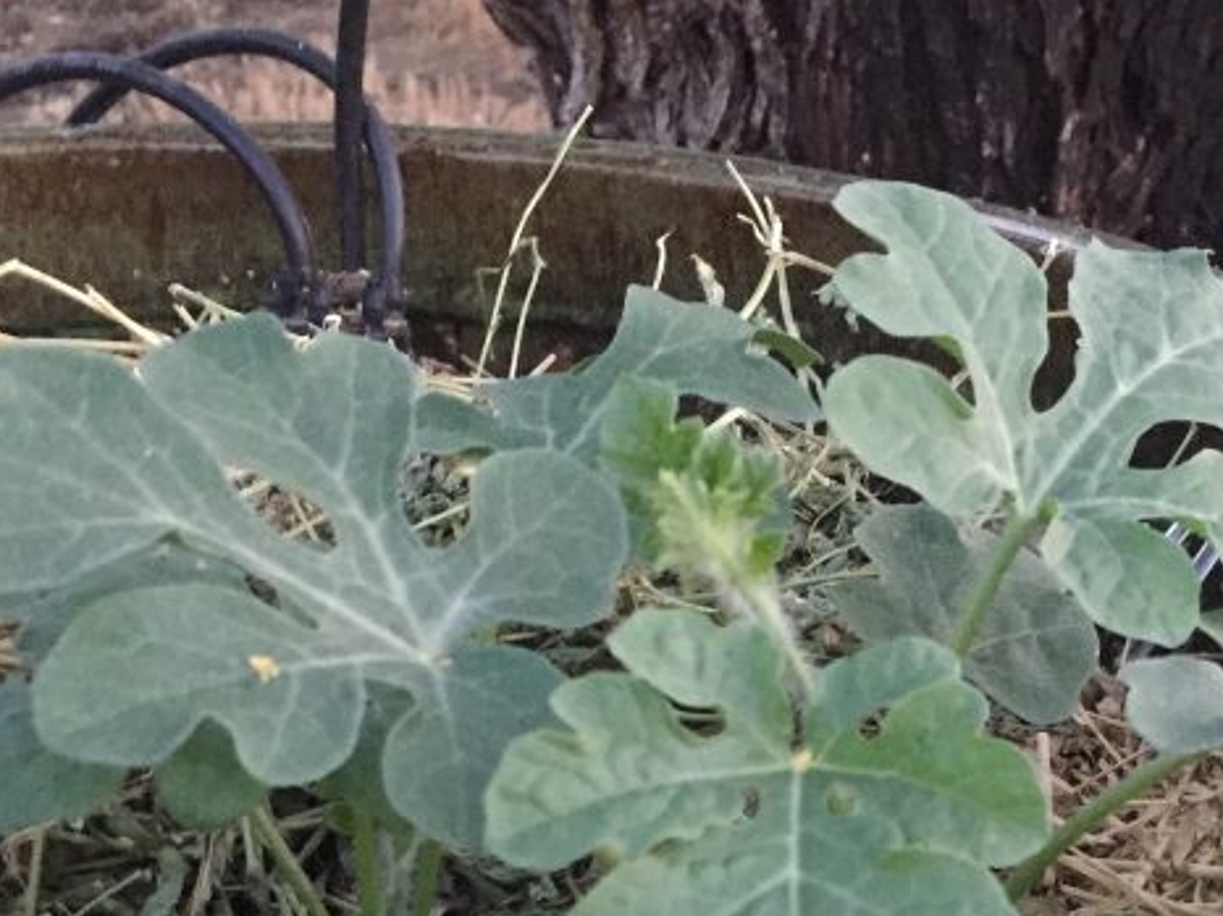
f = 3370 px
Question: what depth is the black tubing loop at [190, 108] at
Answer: About 88.3 cm

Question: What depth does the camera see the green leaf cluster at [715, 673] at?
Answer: About 58.5 cm

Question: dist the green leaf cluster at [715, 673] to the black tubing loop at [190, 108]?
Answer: About 37.3 cm

